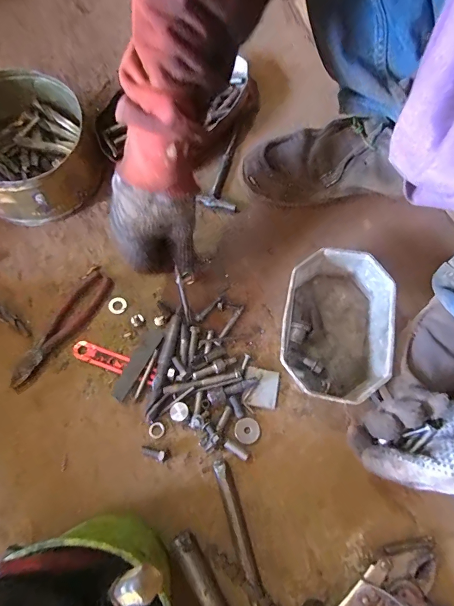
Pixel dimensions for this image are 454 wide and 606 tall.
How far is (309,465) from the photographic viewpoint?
0.429 metres

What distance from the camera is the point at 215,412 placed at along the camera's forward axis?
43.4cm

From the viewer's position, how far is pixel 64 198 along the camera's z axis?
0.491 meters

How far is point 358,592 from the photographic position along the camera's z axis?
13.64 inches

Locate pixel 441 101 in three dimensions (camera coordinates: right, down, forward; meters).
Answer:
(0.109, -0.102, 0.183)

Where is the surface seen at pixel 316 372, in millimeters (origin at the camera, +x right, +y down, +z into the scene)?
(114, 89, 441)

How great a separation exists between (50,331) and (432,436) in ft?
1.492

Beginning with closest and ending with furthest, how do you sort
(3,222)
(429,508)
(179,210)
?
(179,210) < (429,508) < (3,222)

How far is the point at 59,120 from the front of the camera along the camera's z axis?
545 millimetres

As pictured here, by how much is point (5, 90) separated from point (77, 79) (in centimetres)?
13.6

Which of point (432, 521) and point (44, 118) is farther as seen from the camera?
point (44, 118)

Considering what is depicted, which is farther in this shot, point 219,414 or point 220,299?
point 220,299

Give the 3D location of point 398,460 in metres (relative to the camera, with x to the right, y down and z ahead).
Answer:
(0.162, 0.150, 0.323)

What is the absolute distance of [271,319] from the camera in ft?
1.574

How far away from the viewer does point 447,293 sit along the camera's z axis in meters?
0.348

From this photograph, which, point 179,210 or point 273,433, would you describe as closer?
point 179,210

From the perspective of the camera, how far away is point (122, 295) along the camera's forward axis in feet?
1.583

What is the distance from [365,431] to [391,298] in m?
0.160

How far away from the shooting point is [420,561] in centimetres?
36.1

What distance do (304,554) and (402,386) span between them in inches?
8.74

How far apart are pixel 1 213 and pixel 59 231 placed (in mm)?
74

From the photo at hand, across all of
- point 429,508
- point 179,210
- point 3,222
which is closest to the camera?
point 179,210

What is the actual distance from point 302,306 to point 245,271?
0.094 m
